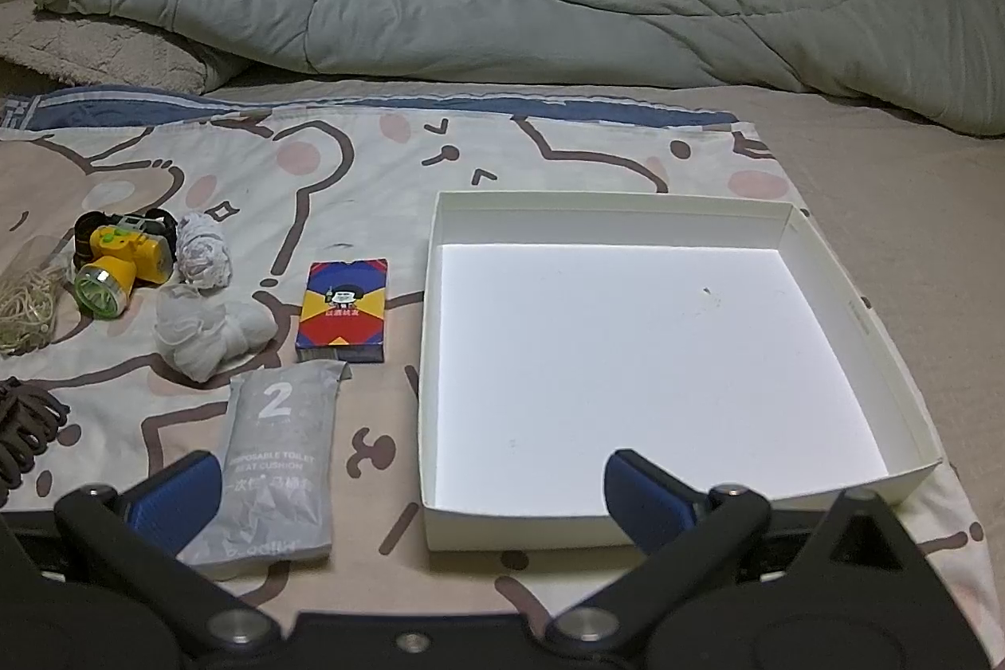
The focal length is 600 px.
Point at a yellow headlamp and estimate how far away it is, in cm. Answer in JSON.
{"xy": [119, 264], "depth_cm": 44.6}
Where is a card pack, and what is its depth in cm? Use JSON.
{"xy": [343, 312], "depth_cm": 41.4}
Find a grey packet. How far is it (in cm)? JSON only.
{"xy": [274, 457], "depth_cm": 31.5}
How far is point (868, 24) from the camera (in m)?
0.66
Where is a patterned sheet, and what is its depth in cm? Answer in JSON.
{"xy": [374, 153], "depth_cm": 56.8}
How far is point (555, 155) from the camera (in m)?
0.57
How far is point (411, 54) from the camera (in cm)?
72.9
